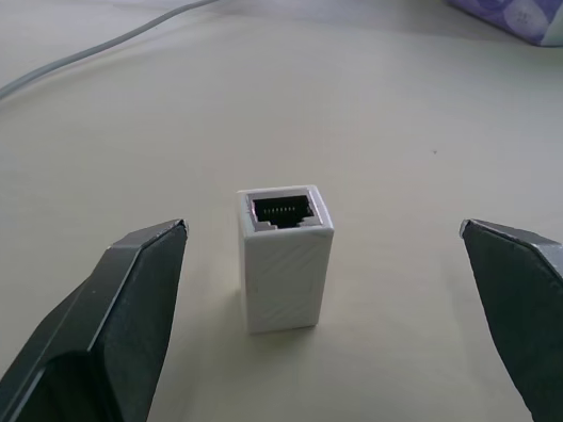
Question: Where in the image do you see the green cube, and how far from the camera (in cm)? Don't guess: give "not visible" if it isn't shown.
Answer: not visible

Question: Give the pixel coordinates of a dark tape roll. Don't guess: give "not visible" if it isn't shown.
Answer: not visible

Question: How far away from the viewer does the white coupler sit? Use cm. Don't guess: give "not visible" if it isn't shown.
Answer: 10.3 centimetres

